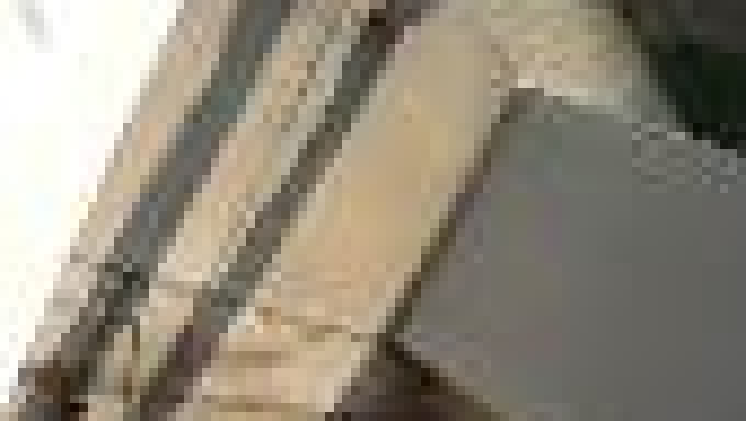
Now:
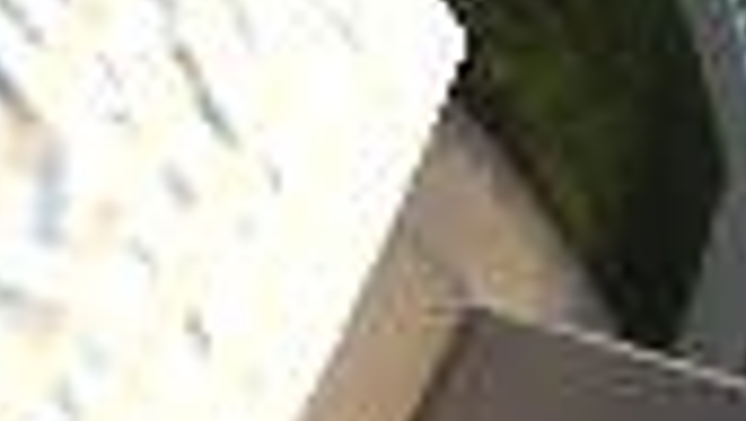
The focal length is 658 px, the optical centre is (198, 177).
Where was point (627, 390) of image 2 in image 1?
[686, 181]
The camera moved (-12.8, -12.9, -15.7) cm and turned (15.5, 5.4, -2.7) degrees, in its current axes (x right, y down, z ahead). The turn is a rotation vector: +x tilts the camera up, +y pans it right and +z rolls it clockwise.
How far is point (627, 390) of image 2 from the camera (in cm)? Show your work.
Match in image 1: (686, 181)
Lens distortion: too large to triangulate
Estimated depth ≈ 145.2 cm
